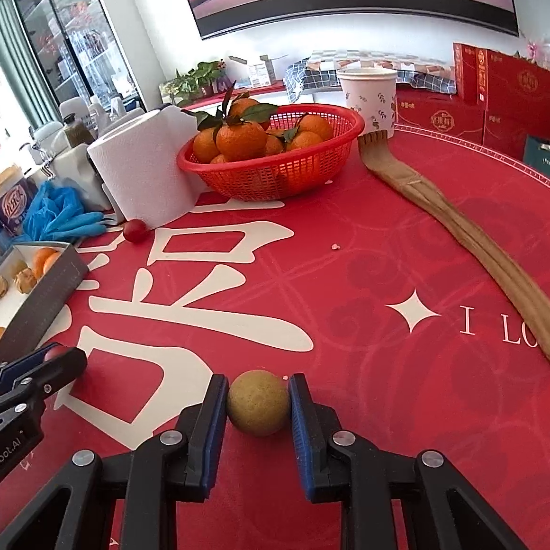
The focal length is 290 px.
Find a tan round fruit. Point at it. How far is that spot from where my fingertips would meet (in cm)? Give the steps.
Where the fingertips would meet: at (260, 387), depth ≈ 12.9 cm
Tan round fruit: at (258, 403), depth ≈ 10.0 cm
Forward = object depth - fingertip depth = 10.0 - 12.9 = -2.9 cm
Right of the fingertips ≈ -0.1 cm
Down from the fingertips ≈ -0.2 cm
Distance = √(forward² + right² + down²) = √((-2.9)² + (-0.1)² + (-0.2)²) = 2.9 cm
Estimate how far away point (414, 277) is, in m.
0.151
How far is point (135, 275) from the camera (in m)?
0.218
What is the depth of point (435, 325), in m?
0.129
